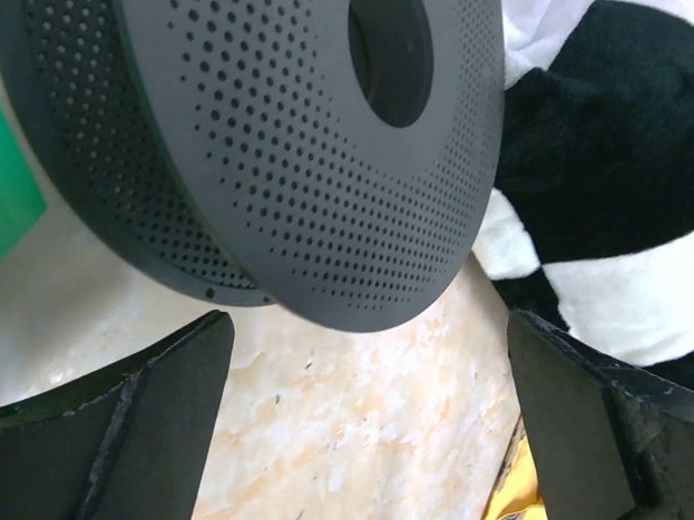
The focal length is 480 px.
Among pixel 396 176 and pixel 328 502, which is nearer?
pixel 396 176

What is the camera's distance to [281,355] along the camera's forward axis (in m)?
0.23

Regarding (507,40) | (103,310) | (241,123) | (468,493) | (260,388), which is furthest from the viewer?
(468,493)

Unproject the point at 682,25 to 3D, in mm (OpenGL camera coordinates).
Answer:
(183, 128, -252)

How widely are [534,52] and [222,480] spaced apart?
251 mm

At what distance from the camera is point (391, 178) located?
0.549 ft

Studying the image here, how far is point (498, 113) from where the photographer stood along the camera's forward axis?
0.23 metres

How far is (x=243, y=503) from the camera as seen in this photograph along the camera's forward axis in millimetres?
216

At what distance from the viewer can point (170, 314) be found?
0.18m

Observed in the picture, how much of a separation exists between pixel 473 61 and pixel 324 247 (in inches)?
4.92

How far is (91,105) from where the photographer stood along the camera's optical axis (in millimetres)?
150

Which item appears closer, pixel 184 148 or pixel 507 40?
pixel 184 148

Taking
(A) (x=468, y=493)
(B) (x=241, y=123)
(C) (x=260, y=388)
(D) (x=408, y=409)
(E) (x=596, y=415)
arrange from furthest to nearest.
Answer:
(A) (x=468, y=493) > (D) (x=408, y=409) > (C) (x=260, y=388) > (B) (x=241, y=123) > (E) (x=596, y=415)

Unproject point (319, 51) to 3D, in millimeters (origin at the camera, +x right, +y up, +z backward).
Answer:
(-8, 58, -134)

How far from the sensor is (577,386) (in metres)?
0.10

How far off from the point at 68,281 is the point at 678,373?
1.514 ft

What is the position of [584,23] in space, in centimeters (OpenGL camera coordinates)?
(12.6, 12.5, -24.8)

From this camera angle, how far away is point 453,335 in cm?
37.5

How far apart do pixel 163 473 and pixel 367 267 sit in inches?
3.33

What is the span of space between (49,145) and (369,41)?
126 millimetres

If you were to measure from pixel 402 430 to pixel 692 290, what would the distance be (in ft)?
0.73

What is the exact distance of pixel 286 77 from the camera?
0.12 metres

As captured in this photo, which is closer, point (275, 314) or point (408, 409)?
point (275, 314)
